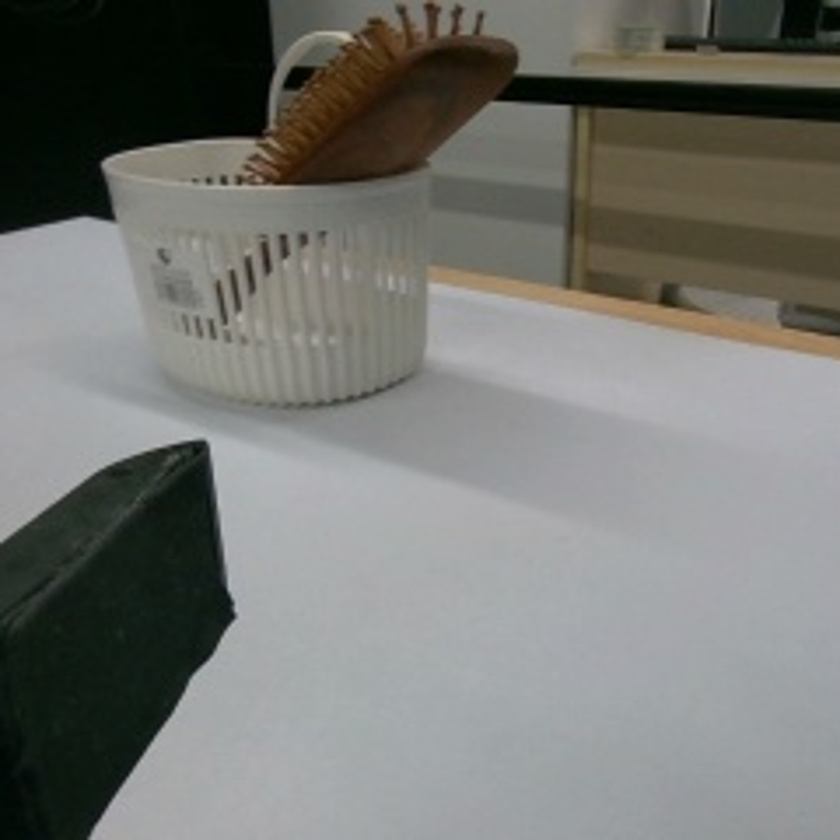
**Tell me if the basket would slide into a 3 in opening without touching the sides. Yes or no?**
no

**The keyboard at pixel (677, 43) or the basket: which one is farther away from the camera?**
keyboard

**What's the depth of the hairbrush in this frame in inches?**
10.7

